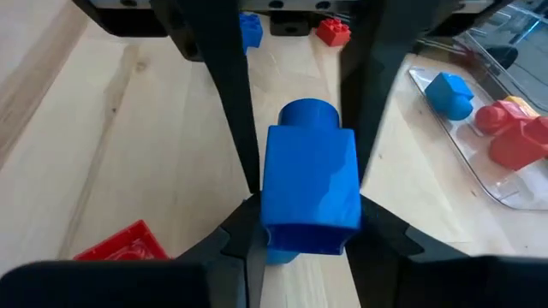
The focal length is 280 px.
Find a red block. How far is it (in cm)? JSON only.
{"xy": [334, 31], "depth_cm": 36.5}
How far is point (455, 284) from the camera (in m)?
0.05
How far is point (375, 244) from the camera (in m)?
0.07
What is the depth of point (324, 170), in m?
0.09
